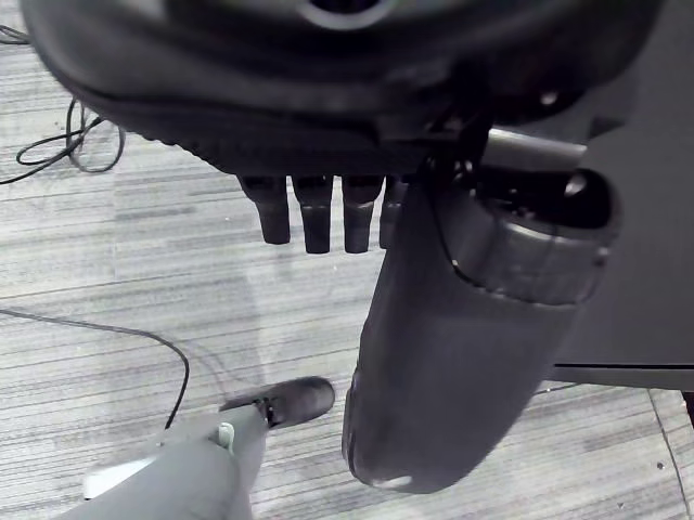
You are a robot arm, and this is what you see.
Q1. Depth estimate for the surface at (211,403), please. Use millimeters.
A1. 557 mm

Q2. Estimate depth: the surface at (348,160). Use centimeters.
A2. 7.0 cm

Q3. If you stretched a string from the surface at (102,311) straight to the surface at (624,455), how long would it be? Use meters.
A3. 1.003 m

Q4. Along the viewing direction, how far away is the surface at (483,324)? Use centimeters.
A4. 6.1 cm

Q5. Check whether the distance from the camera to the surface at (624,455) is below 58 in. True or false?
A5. true

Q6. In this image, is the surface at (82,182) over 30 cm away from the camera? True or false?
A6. true

